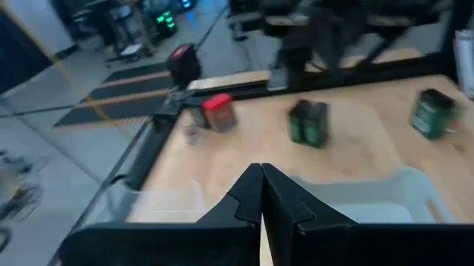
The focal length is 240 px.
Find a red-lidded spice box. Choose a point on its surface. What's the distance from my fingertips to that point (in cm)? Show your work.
Where the fingertips would meet: at (261, 177), depth ~ 11.0 cm
Red-lidded spice box: at (218, 106), depth ~ 58.4 cm
Forward = object depth - fingertip depth = 58.4 - 11.0 = 47.4 cm
Right of the fingertips ~ -6.1 cm
Down from the fingertips ~ -8.9 cm
Total distance = sqrt(forward**2 + right**2 + down**2) = sqrt(47.4**2 + (-6.1)**2 + (-8.9)**2) = 48.6 cm
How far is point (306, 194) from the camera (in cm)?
7.4
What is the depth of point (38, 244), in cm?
156.4
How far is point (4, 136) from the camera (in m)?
3.011
